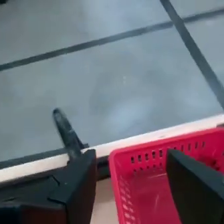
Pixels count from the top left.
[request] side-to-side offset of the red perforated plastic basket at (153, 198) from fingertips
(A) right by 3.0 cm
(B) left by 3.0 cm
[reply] (A)
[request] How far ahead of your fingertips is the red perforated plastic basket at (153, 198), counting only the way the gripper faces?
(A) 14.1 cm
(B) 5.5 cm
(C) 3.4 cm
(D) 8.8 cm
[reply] (D)
